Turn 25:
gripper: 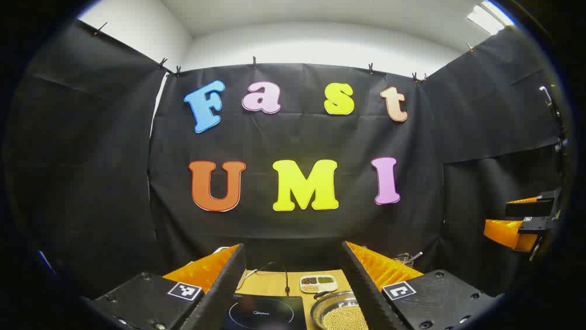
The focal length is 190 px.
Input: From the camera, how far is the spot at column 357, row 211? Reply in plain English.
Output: I'd estimate 35.6 inches.
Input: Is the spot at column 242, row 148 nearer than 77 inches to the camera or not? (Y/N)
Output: Y
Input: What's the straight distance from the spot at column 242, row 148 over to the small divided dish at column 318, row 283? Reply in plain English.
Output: They're about 31.8 inches apart.
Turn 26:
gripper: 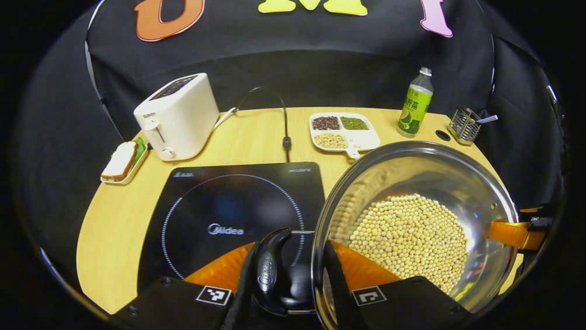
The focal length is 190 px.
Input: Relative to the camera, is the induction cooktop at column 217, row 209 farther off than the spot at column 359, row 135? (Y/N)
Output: N
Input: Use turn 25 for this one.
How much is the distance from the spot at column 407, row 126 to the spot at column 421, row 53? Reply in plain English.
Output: About 49.7 inches.
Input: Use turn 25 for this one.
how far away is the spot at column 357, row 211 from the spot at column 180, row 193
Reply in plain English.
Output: Approximately 36.9 inches.
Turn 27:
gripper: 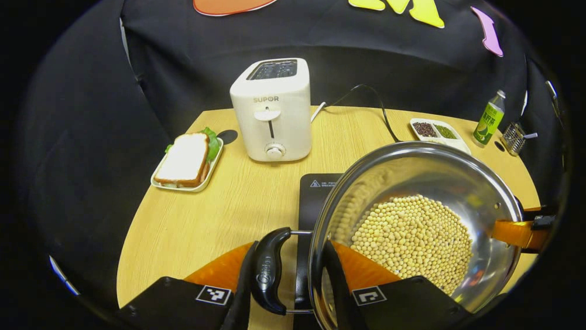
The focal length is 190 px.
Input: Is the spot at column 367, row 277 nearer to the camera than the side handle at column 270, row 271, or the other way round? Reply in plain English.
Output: The spot at column 367, row 277 is closer.
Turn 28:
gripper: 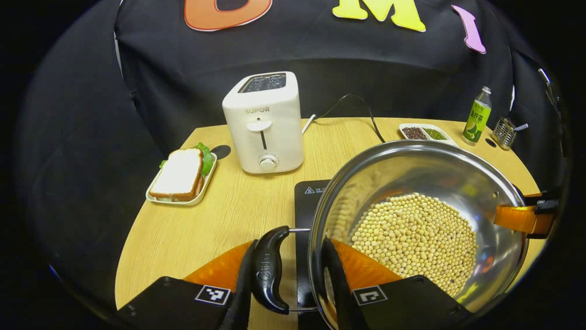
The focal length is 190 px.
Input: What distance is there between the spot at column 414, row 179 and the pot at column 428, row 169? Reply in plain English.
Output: About 0.9 inches.
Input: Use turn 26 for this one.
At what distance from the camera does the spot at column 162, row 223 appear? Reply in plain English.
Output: Close to 8.2 inches.
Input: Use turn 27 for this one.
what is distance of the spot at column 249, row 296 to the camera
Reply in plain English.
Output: Close to 2.9 inches.
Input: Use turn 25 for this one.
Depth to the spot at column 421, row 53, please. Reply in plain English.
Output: Roughly 49.3 inches.
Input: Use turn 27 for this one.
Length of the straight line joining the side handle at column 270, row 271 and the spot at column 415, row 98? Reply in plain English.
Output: About 25.6 inches, straight-line.
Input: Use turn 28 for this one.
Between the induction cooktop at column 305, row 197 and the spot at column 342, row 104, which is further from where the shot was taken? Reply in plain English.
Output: The farther one is the spot at column 342, row 104.
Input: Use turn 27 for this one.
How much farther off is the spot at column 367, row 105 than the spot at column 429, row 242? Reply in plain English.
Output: The gap is 14.5 inches.
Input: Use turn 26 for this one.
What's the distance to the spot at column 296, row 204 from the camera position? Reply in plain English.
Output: The depth is 9.3 inches.
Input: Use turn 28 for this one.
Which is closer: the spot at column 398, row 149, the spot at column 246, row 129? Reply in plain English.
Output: The spot at column 398, row 149 is closest.
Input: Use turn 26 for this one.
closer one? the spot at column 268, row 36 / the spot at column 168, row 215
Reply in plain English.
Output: the spot at column 168, row 215
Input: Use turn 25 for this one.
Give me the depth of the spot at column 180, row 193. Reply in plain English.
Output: I'd estimate 33.8 inches.
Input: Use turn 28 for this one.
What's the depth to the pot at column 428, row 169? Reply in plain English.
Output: Roughly 7.2 inches from the viewpoint.
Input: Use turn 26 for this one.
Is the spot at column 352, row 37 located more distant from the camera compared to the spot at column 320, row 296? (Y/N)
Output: Y
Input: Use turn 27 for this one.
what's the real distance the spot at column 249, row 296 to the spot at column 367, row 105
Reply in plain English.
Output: roughly 23.1 inches
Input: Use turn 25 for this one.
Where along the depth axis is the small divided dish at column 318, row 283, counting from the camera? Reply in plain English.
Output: It's roughly 24.8 inches from the lens.
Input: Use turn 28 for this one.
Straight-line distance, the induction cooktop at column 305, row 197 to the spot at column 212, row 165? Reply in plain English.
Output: Straight line: 7.9 inches.
